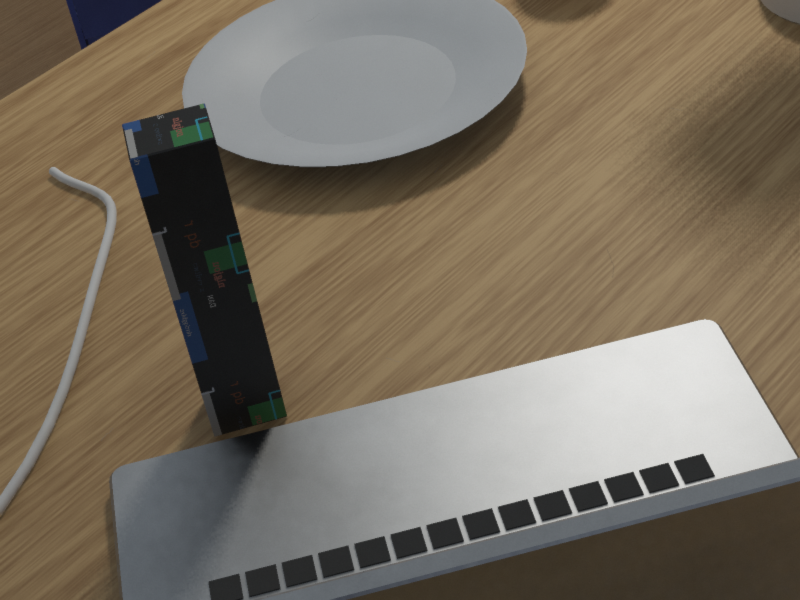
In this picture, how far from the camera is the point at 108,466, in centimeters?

roughly 84 cm

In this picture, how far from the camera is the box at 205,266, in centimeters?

roughly 77 cm

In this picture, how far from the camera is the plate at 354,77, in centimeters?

roughly 111 cm

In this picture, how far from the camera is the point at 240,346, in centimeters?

roughly 81 cm

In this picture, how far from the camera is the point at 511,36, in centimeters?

roughly 109 cm

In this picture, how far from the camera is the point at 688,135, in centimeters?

roughly 101 cm

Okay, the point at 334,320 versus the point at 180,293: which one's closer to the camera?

the point at 180,293

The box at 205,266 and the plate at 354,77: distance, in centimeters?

roughly 38 cm

